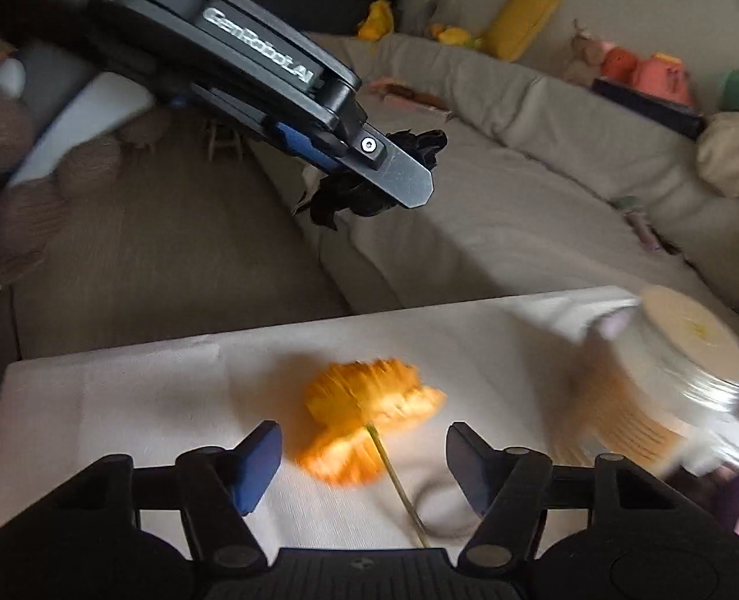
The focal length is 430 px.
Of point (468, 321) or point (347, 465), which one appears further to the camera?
point (468, 321)

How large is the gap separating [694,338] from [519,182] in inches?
30.95

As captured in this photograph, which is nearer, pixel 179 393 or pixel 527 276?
pixel 179 393

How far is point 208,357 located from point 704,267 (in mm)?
985

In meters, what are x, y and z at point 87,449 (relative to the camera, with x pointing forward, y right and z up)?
(0.160, -0.132, -0.068)

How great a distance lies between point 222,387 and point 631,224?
0.952 metres

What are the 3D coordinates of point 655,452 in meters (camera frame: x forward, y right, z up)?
(0.161, 0.136, -0.070)

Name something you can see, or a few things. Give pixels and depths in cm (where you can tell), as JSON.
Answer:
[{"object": "table", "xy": [126, 393], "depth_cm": 19.1}, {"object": "jar", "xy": [667, 378], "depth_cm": 15.0}, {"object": "clip", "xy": [356, 193]}, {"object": "orange flower", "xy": [368, 411], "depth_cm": 17.4}]

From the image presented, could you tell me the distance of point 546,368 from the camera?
0.276 metres

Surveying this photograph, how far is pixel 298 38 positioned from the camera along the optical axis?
0.091 metres

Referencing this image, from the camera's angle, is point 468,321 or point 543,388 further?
point 468,321

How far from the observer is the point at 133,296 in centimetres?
101.3

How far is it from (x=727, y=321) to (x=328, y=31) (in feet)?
6.719

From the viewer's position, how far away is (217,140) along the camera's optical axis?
1.793 m

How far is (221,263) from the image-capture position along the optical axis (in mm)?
1185

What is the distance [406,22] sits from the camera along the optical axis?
1942mm

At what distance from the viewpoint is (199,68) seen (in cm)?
10.1

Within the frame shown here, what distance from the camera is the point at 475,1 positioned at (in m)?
1.538
